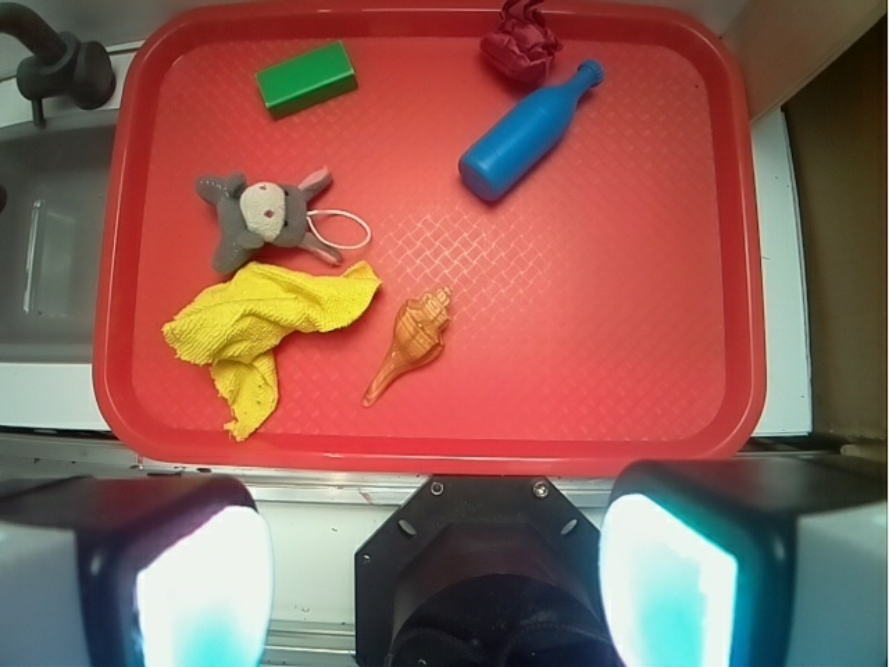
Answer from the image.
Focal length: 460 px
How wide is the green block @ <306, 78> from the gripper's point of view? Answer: 3.5 centimeters.
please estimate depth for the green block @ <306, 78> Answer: 29.1 centimeters.
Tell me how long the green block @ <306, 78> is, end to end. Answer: 6.3 centimeters.
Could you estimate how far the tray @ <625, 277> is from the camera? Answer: 28.5 centimeters.
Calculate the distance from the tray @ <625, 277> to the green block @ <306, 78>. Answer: 24.2 centimeters.
